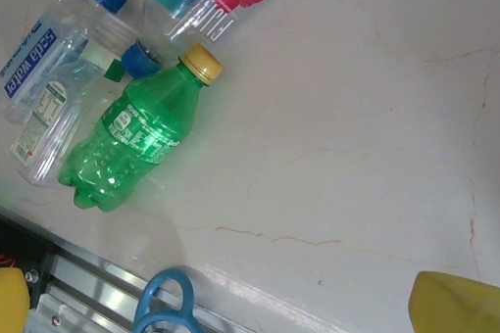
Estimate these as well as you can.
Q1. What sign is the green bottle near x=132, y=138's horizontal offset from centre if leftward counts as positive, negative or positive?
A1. positive

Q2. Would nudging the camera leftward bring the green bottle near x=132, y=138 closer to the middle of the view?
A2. yes

